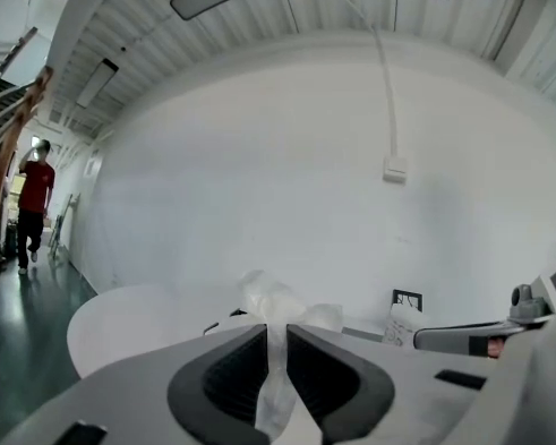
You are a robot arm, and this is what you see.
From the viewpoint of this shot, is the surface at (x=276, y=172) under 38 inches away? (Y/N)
Y
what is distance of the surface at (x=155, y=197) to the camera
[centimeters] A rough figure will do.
101 centimeters or so.
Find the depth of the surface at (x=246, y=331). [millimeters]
Estimated at 92 millimeters.
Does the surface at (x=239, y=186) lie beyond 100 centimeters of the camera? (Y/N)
N
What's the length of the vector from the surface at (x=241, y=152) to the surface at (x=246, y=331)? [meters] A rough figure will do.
The distance is about 0.88 meters.
